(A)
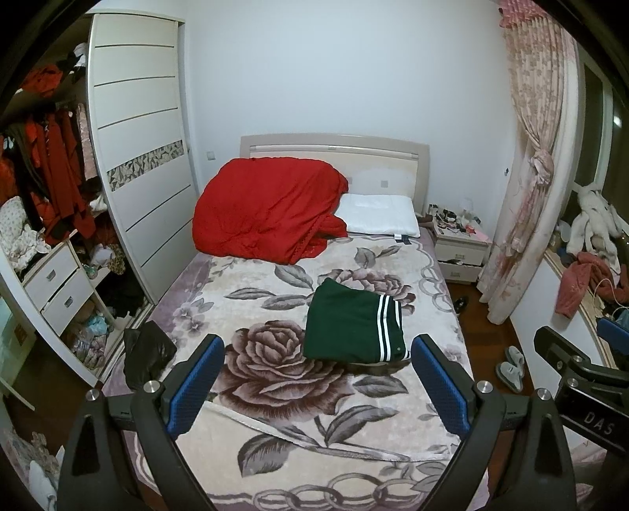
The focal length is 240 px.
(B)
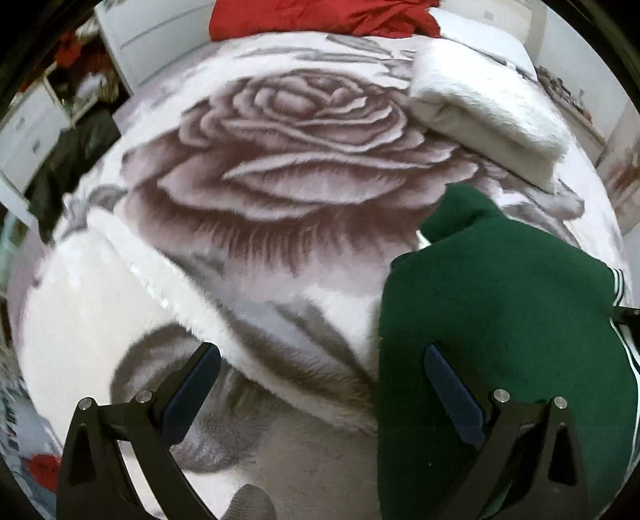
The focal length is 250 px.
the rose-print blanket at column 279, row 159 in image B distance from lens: 24 cm
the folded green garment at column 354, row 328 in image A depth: 81 cm
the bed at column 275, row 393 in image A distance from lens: 70 cm
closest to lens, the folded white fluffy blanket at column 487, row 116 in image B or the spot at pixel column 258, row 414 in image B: the spot at pixel column 258, row 414 in image B
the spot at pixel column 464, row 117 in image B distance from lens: 22 cm
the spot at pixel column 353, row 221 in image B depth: 21 cm
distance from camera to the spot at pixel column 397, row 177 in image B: 23 cm
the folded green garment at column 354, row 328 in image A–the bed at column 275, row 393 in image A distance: 35 cm
